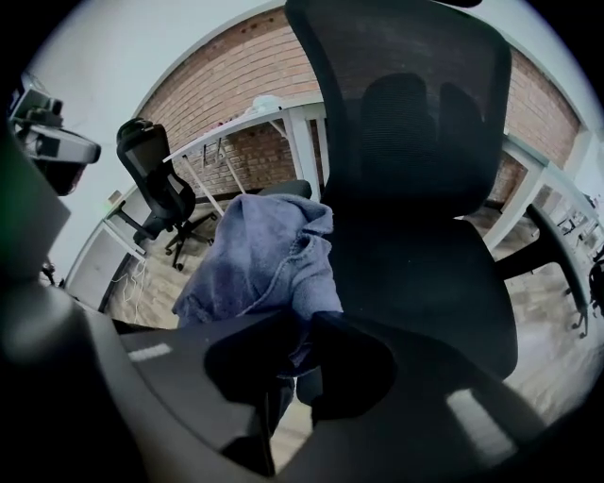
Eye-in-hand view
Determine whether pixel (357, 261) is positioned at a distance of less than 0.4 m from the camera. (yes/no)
Yes.
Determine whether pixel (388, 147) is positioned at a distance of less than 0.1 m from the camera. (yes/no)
No.
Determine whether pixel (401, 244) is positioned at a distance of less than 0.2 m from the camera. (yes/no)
No.
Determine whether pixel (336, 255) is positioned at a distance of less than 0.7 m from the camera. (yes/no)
Yes.
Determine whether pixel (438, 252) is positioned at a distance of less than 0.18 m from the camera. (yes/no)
No.
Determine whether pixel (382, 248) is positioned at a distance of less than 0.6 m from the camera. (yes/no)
Yes.
